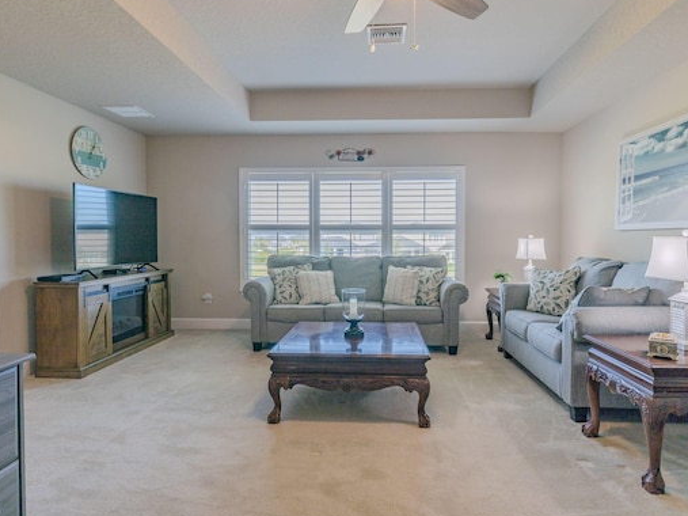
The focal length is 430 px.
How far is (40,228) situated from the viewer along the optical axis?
12.0ft

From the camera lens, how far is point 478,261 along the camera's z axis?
5.45m

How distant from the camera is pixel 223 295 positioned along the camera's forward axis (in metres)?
5.46

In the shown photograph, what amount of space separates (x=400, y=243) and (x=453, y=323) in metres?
1.43

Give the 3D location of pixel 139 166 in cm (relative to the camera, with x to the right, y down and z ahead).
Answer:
(-260, -116, 523)

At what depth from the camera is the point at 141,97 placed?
3812 mm

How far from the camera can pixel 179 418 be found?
273cm

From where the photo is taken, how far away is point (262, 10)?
2.89 meters

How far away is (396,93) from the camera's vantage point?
4.70 meters

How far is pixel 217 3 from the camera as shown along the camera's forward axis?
110 inches

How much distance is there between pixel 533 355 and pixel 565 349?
60 cm

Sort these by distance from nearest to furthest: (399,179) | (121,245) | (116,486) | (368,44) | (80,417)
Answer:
(116,486) → (80,417) → (368,44) → (121,245) → (399,179)

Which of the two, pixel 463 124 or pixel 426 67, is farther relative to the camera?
pixel 463 124

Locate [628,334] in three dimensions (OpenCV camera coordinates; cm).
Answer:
(169, 45, 265)

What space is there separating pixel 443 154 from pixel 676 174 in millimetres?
2490

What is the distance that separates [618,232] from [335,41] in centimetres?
313

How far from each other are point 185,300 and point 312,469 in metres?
3.86

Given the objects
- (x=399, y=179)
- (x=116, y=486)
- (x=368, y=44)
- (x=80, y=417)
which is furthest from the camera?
(x=399, y=179)

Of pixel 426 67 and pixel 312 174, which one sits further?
pixel 312 174

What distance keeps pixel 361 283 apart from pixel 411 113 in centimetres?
198

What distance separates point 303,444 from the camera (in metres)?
2.42

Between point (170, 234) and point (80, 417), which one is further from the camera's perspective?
point (170, 234)

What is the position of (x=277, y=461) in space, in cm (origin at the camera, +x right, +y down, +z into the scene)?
(-35, 106, 223)
